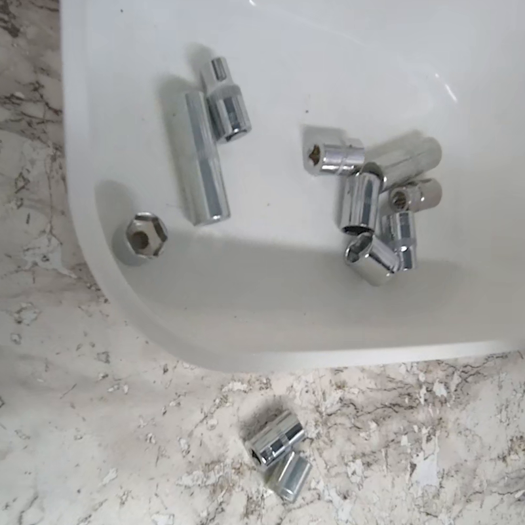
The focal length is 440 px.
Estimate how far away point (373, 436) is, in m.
0.248
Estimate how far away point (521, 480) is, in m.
0.314
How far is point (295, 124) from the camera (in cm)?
21.6
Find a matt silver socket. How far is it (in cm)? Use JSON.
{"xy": [364, 185], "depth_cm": 22.0}
